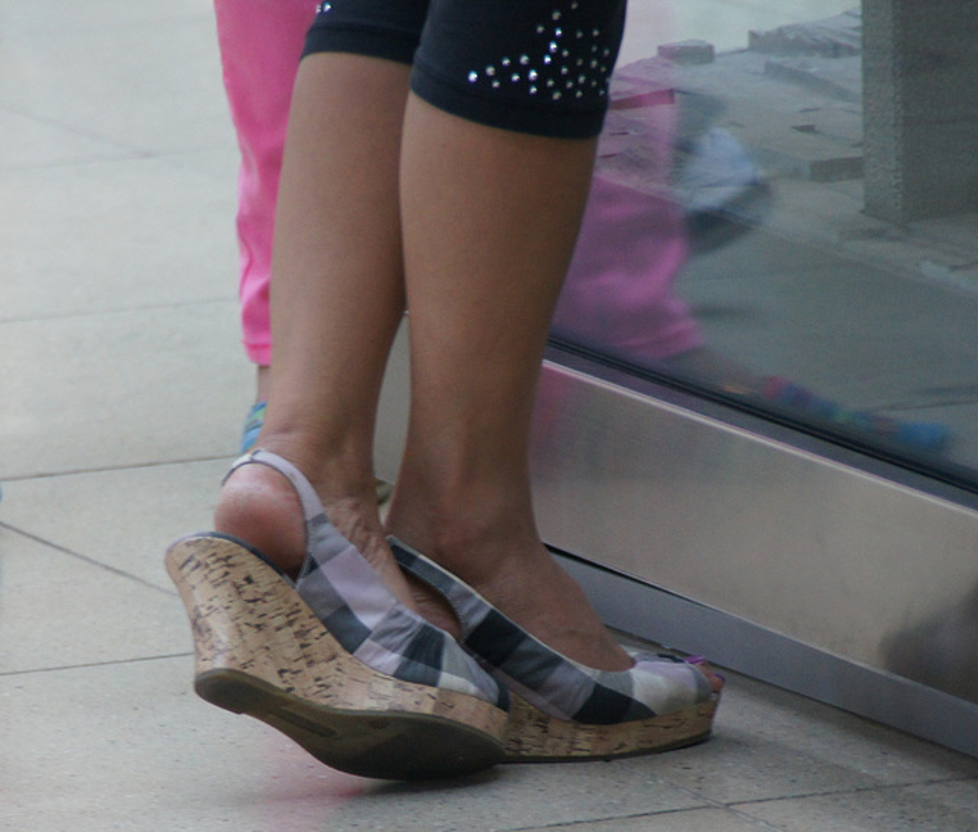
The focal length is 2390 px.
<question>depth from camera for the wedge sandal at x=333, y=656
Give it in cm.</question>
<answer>Around 142.2 cm.</answer>
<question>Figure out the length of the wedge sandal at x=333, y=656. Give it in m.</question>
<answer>About 0.230 m, I think.</answer>
